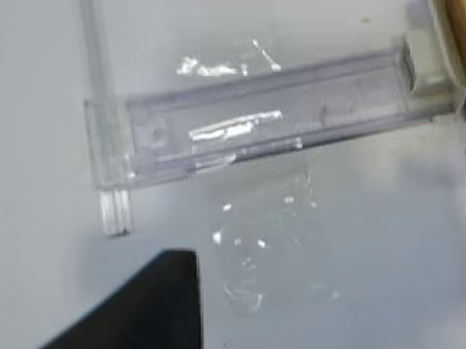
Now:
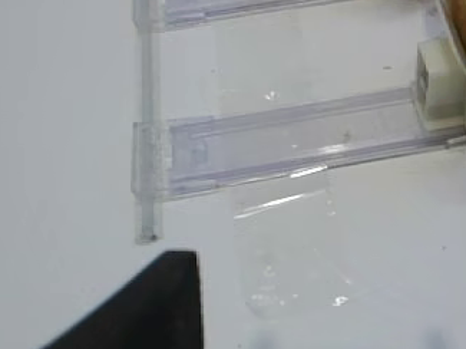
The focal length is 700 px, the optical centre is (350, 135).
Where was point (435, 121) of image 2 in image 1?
[420, 98]
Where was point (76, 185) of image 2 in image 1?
[32, 173]
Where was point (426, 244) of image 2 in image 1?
[409, 235]
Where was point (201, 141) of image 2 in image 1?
[163, 116]
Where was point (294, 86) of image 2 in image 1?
[262, 45]
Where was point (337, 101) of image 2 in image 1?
[311, 64]
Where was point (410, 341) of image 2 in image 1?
[394, 338]
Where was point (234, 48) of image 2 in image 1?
out of view
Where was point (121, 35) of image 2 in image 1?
out of view
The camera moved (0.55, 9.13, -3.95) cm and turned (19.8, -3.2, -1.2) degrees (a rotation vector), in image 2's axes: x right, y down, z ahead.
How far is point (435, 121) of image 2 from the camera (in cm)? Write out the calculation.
In image 1: (420, 98)
Lens distortion: small
Without the rotation = (420, 98) rotated by (-19.8, 3.2, 1.2) degrees = (462, 349)
Parallax in y = 349 - 121 = 228 px
Pixels from centre = 349 - 135 = 214 px
Depth = (focal length × move down - pixels from centre × move ahead) / parallax = (700 × 9.13 - 214 × (-3.95)) / 228 = (6391 - (-845.3)) / 228 = 7236.3 / 228 = 31.7 cm
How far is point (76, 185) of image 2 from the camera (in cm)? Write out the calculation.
In image 1: (32, 173)
Lens distortion: small
Without the rotation = (32, 173) rotated by (-19.8, 3.2, 1.2) degrees = (52, 420)
Parallax in y = 420 - 185 = 235 px
Pixels from centre = 420 - 135 = 285 px
Depth = (focal length × move down - pixels from centre × move ahead) / parallax = (700 × 9.13 - 285 × (-3.95)) / 235 = (6391 - (-1125.75)) / 235 = 7516.75 / 235 = 32.0 cm
